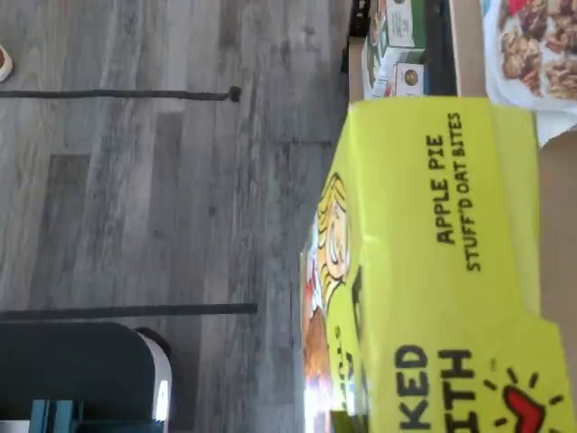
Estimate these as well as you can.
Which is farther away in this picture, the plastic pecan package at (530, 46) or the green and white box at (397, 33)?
the green and white box

